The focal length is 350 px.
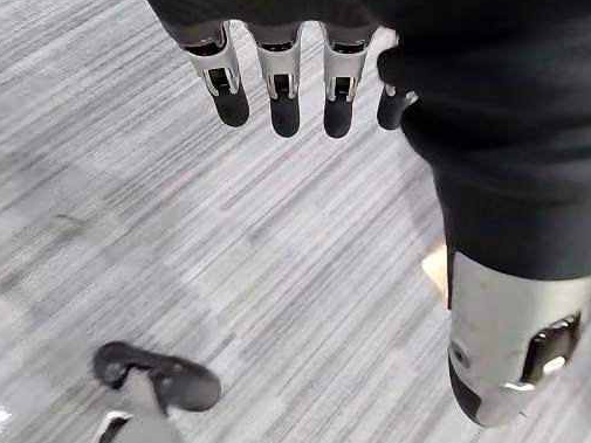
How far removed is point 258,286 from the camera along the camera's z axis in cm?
58.0

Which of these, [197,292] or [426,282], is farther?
[426,282]

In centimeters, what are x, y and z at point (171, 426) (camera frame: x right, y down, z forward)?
(-12.5, 20.9, 37.4)

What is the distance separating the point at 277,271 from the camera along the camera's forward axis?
1.938 feet

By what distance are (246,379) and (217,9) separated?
58.0cm

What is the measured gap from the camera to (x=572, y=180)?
0.166 feet

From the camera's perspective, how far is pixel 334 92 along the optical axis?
0.17m

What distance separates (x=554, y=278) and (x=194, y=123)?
550 mm

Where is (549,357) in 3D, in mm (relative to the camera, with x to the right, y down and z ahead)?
(56, 30, 75)

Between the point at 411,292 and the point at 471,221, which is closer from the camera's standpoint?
the point at 471,221

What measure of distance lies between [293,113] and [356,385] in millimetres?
589

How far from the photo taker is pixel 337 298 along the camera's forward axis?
62.7 cm

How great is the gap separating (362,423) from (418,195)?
0.44 meters

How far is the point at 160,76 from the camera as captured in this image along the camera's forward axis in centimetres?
53.9

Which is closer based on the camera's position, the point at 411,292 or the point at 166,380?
the point at 166,380

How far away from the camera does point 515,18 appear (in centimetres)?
4.3

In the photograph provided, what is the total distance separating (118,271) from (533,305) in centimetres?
54.0

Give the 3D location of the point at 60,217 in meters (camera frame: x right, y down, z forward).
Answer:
(-0.312, -0.005, 0.498)

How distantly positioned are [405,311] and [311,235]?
0.816 feet

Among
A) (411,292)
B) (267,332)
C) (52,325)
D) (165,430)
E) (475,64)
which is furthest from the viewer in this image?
(411,292)

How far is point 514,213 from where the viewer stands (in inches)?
2.31

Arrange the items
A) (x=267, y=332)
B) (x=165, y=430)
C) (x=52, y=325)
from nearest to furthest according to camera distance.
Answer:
(x=165, y=430), (x=52, y=325), (x=267, y=332)

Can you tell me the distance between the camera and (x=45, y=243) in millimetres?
492
